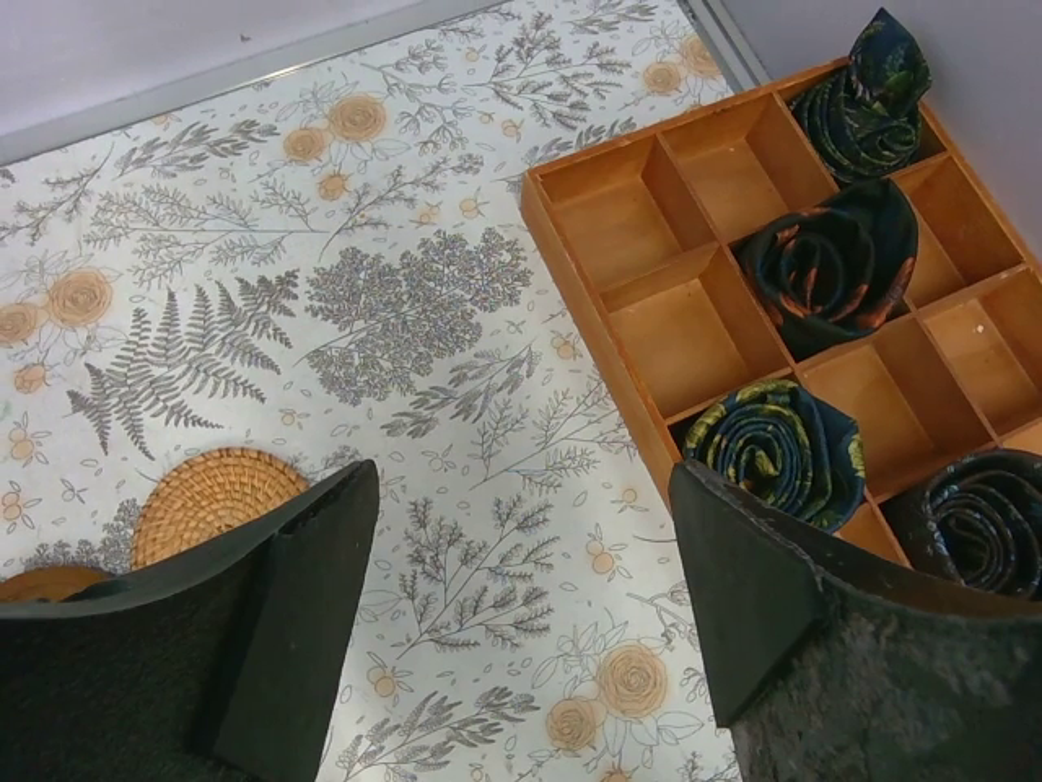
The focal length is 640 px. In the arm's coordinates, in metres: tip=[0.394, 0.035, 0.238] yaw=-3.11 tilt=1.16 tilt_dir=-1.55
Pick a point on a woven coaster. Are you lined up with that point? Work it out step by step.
Woven coaster: pixel (225, 487)
Going straight down, the gripper lands at: (518, 544)
Error right in the image ≈ -0.169 m
Error up in the image ≈ 0.029 m
Image right, in the arm's axes = (cos(yaw), sin(yaw)) = (cos(-3.11), sin(-3.11)) = (-1.000, -0.032)
Image up, in the arm's axes = (-sin(yaw), cos(yaw)) = (0.032, -1.000)
Move = error right × image right + error up × image up = -0.169 × (-1.000, -0.032) + 0.029 × (0.032, -1.000) = (0.170, -0.024) m
Goal = tip + move = (0.394, 0.035) + (0.170, -0.024) = (0.564, 0.011) m
Length of the move = √(0.170² + (-0.024)²) = 0.172 m
Lined up (within 0.02 m)? 0.172 ≥ 0.02, so no
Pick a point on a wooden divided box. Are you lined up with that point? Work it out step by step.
Wooden divided box: pixel (639, 219)
Going straight down, the gripper lands at: (518, 544)
Error right in the image ≈ 0.080 m
Error up in the image ≈ 0.212 m
Image right, in the arm's axes = (cos(yaw), sin(yaw)) = (cos(-3.11), sin(-3.11)) = (-1.000, -0.032)
Image up, in the arm's axes = (-sin(yaw), cos(yaw)) = (0.032, -1.000)
Move = error right × image right + error up × image up = 0.080 × (-1.000, -0.032) + 0.212 × (0.032, -1.000) = (-0.073, -0.215) m
Goal = tip + move = (0.394, 0.035) + (-0.073, -0.215) = (0.321, -0.180) m
Length of the move = √((-0.073)² + (-0.215)²) = 0.227 m
Lined up (within 0.02 m)? 0.227 ≥ 0.02, so no
